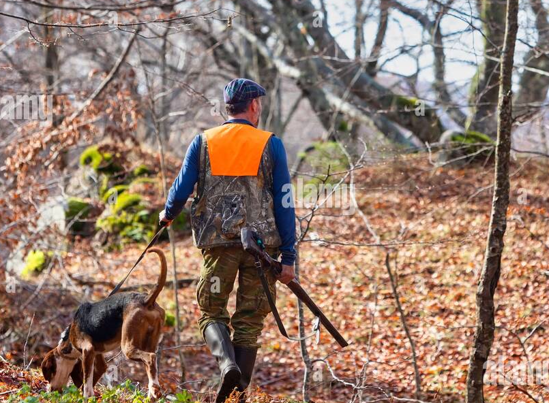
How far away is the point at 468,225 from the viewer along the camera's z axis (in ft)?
55.1

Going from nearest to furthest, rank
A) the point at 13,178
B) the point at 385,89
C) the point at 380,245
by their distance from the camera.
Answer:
1. the point at 380,245
2. the point at 13,178
3. the point at 385,89

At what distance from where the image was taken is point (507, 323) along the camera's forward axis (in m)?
13.3

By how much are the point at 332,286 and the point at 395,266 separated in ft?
3.93

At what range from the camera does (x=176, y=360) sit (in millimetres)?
13875

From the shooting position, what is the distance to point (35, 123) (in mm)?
16094

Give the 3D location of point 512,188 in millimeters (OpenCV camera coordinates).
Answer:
(5020, -269, 18225)

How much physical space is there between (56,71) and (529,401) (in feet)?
56.3

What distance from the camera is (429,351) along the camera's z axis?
42.4ft

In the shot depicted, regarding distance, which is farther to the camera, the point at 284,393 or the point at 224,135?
the point at 284,393

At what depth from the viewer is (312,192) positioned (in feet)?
46.2

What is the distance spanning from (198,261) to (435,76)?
7.61 metres

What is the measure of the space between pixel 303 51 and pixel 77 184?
659cm

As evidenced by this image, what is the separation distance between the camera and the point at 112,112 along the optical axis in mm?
16752

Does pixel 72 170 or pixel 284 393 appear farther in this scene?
pixel 72 170

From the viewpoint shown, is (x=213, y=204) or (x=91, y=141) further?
(x=91, y=141)

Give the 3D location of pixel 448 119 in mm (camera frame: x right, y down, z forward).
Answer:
(4930, -2331, 24633)

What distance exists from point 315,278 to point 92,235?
21.5 feet

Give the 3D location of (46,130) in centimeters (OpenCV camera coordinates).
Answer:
(-405, -127, 1585)

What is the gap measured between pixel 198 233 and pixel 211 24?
19.2 meters

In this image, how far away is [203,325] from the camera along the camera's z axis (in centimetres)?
678

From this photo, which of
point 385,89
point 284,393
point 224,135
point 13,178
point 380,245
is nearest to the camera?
point 224,135

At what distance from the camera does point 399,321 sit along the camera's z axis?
1408 centimetres
